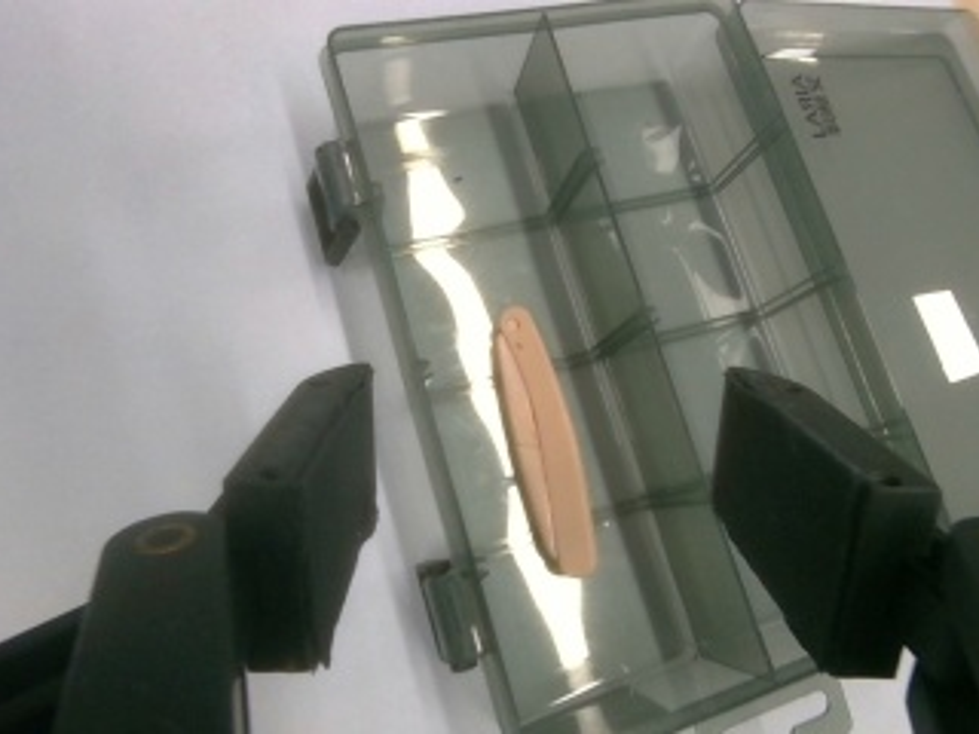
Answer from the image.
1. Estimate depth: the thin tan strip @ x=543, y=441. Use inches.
7.6in.
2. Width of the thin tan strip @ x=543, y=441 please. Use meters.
0.020m.
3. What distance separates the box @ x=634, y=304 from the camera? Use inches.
7.1in.
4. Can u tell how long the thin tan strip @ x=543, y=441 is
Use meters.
0.080m.
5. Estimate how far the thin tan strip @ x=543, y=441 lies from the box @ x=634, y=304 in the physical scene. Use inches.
1.9in.
